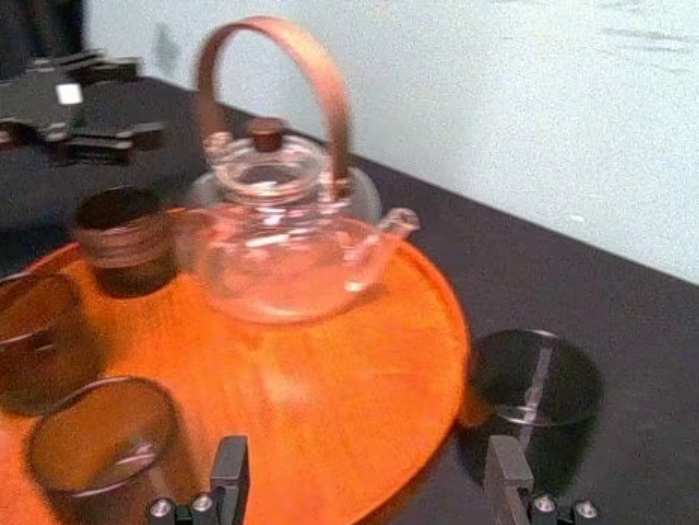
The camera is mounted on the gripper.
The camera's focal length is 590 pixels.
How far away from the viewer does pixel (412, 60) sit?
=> It's 21.4 inches away.
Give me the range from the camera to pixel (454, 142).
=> The depth is 21.6 inches.
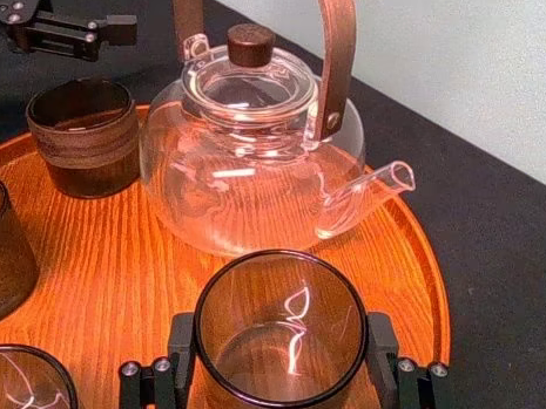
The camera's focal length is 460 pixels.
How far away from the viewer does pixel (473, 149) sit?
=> It's 15.4 inches away.
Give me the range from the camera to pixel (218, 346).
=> The depth is 7.9 inches.
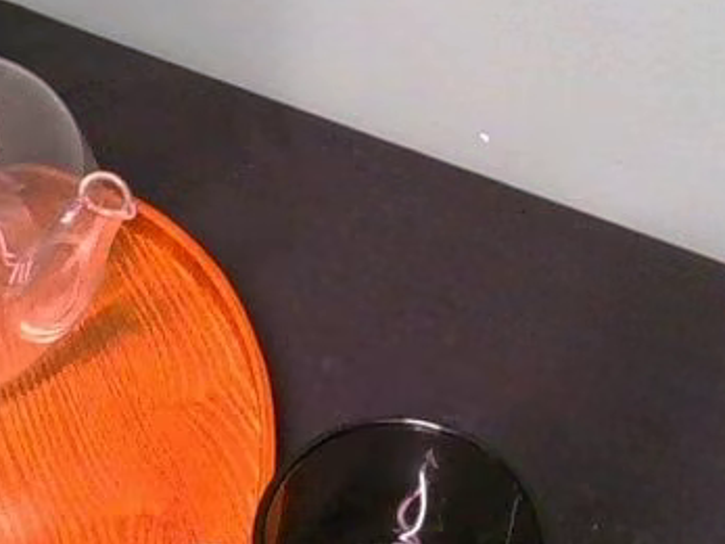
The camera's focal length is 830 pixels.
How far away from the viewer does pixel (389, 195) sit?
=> It's 14.7 inches away.
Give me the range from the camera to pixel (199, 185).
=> The depth is 15.0 inches.
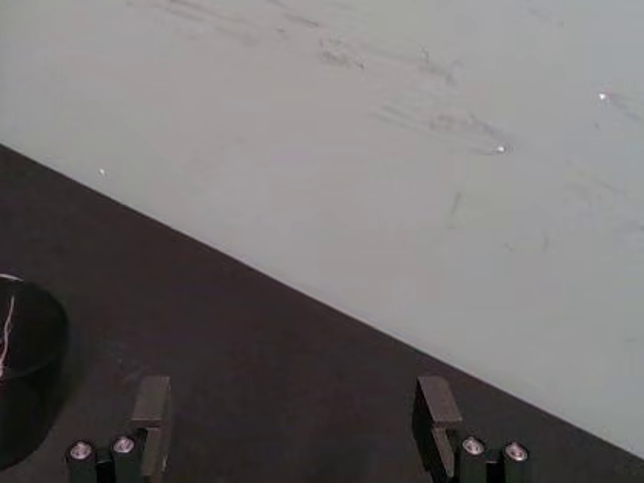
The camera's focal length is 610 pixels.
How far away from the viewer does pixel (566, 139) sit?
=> It's 14.8 inches away.
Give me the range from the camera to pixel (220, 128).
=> The depth is 16.9 inches.
